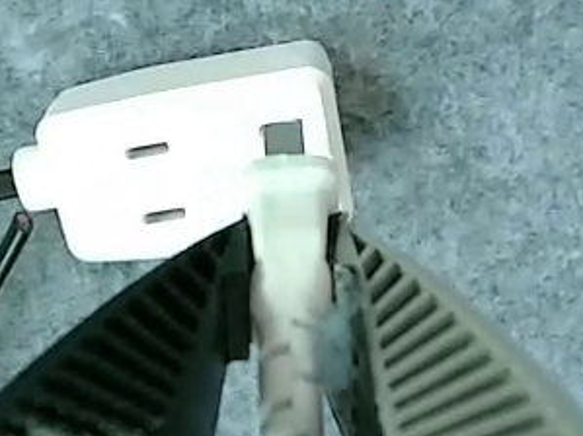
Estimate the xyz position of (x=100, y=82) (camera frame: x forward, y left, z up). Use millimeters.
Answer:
(170, 37, 26)

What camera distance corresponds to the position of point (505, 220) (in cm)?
18.4

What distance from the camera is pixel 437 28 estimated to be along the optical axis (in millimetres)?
165

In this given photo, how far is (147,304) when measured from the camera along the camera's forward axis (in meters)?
0.116

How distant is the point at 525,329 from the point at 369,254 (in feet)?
0.267

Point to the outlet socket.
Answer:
(178, 168)

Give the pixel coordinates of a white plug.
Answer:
(295, 310)

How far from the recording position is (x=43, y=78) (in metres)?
0.175

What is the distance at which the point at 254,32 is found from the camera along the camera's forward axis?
0.550 feet

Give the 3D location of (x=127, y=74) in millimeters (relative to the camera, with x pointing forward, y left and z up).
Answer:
(170, 32, 28)

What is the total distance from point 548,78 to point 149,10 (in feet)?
0.258

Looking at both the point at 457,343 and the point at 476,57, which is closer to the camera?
the point at 457,343

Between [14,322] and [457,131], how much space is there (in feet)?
0.356

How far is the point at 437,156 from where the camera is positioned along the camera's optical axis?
178 mm

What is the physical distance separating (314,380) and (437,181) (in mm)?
67

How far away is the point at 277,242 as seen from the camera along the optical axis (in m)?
0.134

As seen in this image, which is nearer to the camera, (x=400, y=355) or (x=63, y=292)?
(x=400, y=355)

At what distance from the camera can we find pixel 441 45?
0.546ft

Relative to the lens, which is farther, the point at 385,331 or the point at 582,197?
the point at 582,197
